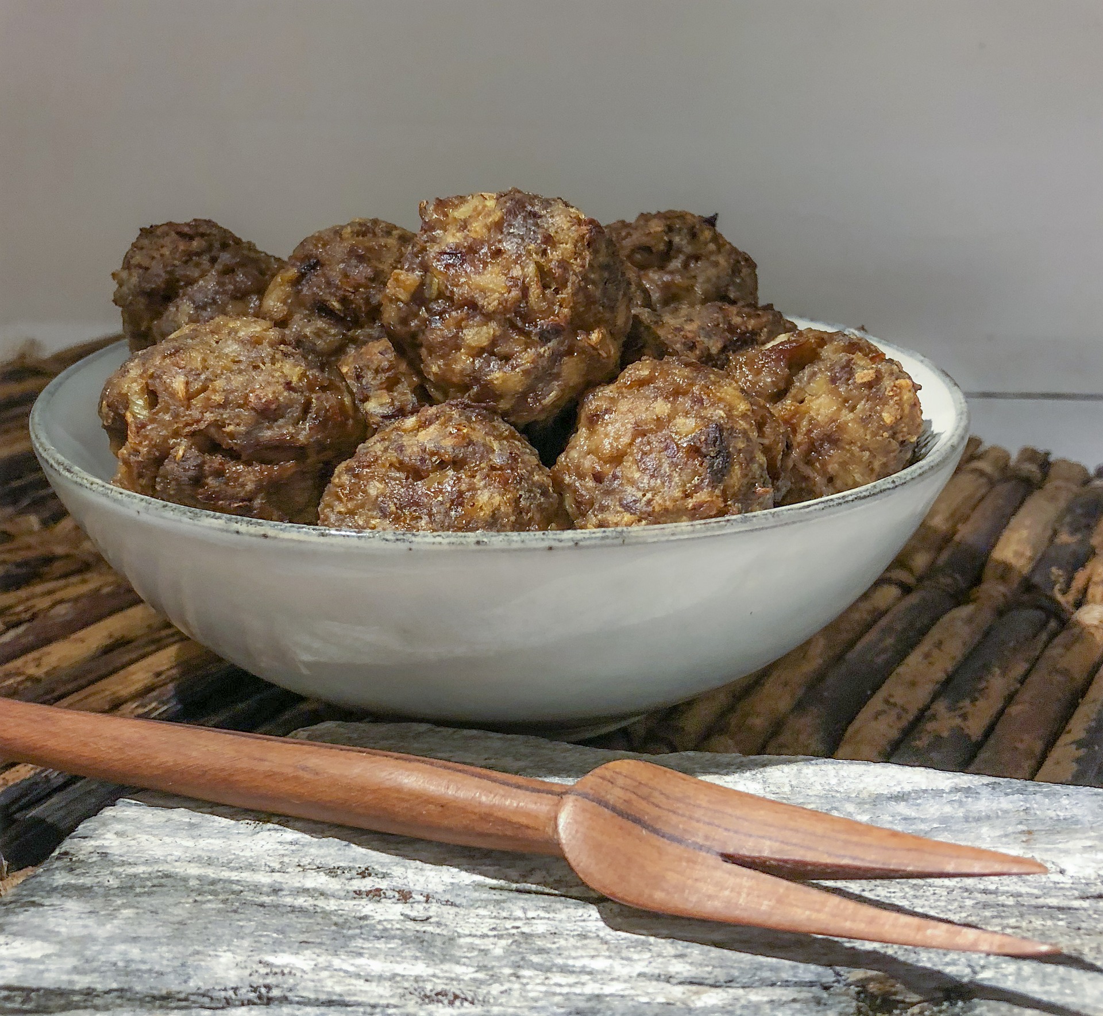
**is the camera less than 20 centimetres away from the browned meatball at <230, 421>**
No.

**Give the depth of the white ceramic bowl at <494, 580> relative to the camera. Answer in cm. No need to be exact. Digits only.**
26

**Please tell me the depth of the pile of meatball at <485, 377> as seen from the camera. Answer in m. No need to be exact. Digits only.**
0.29

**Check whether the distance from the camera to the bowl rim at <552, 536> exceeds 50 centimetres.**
No.

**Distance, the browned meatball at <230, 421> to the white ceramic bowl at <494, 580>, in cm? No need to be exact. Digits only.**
6

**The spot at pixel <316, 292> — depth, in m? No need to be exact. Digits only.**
0.32

